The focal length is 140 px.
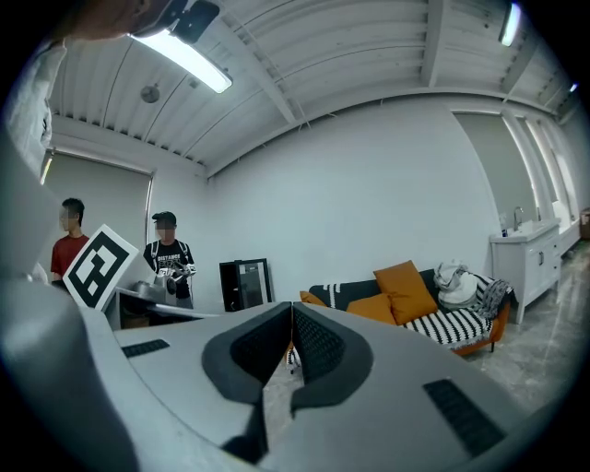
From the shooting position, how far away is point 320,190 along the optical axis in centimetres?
153.5

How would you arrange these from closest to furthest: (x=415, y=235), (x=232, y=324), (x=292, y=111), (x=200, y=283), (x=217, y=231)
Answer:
(x=232, y=324) → (x=415, y=235) → (x=292, y=111) → (x=200, y=283) → (x=217, y=231)

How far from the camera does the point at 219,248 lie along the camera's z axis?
7.327 feet

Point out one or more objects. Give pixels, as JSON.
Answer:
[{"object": "sofa", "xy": [478, 336]}]

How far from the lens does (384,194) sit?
4.033ft

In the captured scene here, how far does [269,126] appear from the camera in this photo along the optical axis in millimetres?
1692

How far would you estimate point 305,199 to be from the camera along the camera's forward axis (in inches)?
63.24

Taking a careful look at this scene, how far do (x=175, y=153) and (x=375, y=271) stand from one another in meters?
3.325

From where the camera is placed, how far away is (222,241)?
86.96 inches

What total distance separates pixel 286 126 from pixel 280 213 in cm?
117.7

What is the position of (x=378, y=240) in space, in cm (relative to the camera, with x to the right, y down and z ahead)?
(83.2, 7.2, 123.9)

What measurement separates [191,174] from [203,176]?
0.801 feet

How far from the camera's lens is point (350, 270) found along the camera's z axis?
1334 mm

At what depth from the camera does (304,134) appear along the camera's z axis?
166.9cm

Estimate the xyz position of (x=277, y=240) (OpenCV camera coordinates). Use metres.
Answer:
(-0.207, 0.092, 1.738)

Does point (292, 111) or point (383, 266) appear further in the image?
point (292, 111)

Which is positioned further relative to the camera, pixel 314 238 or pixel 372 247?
pixel 314 238

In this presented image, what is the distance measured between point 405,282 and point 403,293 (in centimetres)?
10.3
